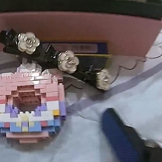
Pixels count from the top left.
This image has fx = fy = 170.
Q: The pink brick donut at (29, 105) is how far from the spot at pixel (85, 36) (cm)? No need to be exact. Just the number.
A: 7
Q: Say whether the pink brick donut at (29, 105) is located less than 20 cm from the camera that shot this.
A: Yep.
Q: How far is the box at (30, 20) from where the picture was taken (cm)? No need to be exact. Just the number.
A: 11
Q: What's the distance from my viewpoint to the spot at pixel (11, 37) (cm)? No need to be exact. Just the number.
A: 11
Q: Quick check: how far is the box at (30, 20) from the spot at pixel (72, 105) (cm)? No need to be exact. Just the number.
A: 7
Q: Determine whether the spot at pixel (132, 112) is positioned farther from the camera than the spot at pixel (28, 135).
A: Yep.
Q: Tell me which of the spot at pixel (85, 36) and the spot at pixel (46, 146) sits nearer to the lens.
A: spot at pixel (46, 146)
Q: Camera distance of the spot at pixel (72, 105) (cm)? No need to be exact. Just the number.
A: 13
